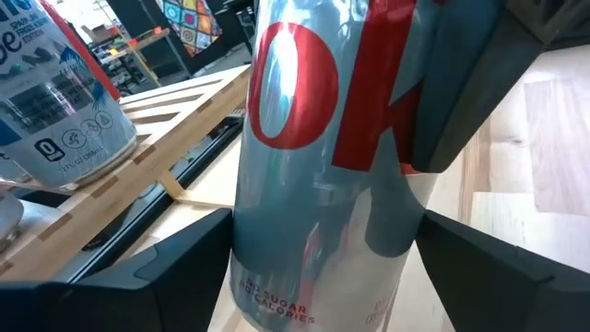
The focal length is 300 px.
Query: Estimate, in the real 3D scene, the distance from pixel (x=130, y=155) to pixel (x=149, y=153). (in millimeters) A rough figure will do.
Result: ~11mm
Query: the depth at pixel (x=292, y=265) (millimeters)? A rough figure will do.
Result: ~85mm
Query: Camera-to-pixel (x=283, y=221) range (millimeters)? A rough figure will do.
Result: ~83mm
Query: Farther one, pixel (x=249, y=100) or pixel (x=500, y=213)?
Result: Pixel (x=500, y=213)
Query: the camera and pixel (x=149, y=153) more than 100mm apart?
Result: Yep
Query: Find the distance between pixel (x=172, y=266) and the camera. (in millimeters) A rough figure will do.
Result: ~64mm
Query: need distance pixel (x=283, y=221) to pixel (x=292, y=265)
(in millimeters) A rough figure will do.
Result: ~13mm
